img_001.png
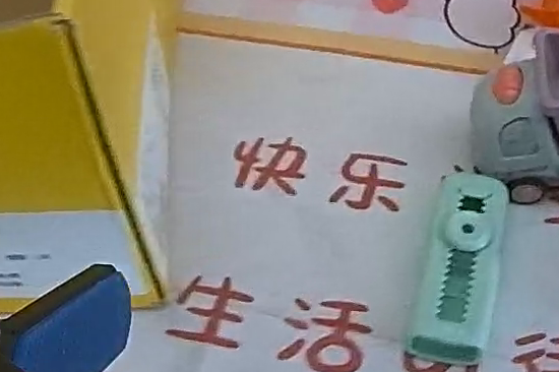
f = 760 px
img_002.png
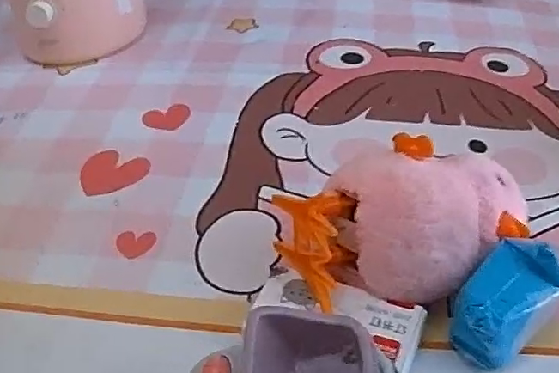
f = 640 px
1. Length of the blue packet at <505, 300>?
4.6cm.
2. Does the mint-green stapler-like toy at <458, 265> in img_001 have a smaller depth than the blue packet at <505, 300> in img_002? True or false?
False.
